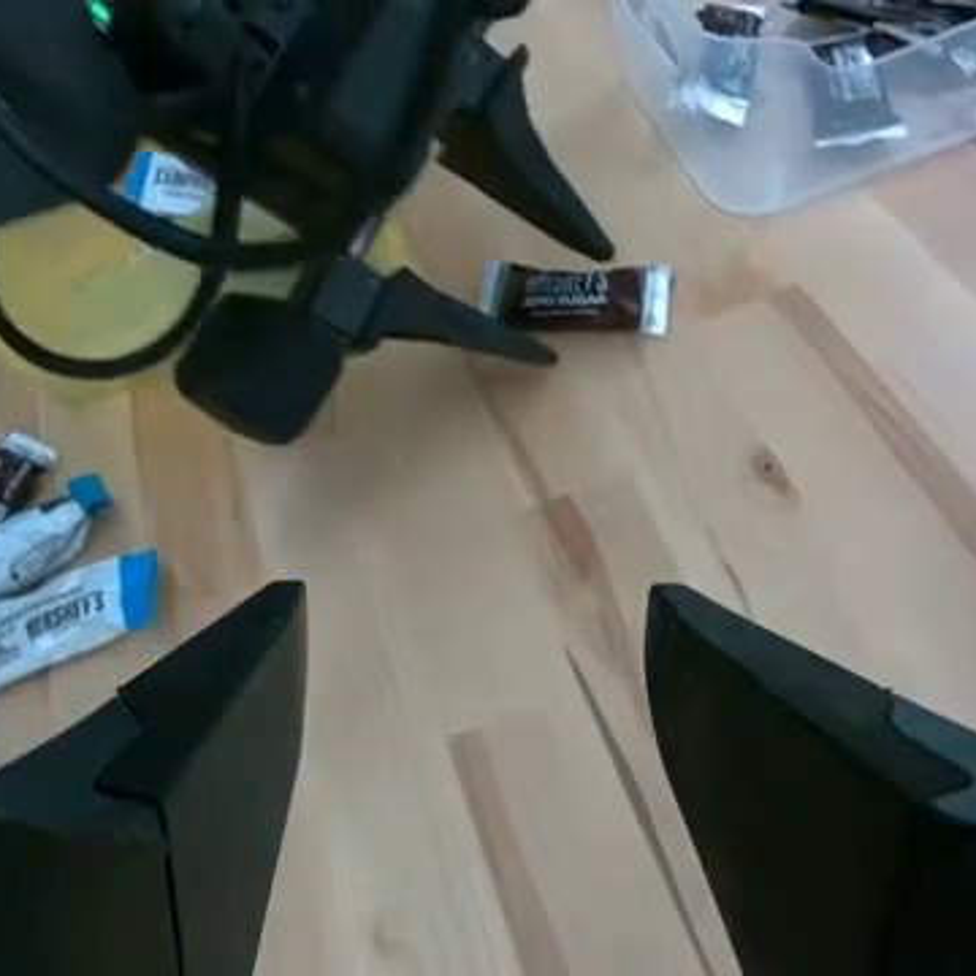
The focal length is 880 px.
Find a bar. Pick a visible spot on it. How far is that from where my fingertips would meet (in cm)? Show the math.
Where the fingertips would meet: at (498, 634), depth ≈ 10.9 cm
Bar: at (581, 294), depth ≈ 32.9 cm
Forward = object depth - fingertip depth = 32.9 - 10.9 = 22.0 cm
Right of the fingertips ≈ 5.3 cm
Down from the fingertips ≈ -9.0 cm
Distance = sqrt(forward^2 + right^2 + down^2) = sqrt(22.0^2 + 5.3^2 + (-9.0)^2) = 24.4 cm
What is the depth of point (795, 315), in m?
0.315
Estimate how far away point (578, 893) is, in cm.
23.5
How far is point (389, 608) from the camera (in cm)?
29.6
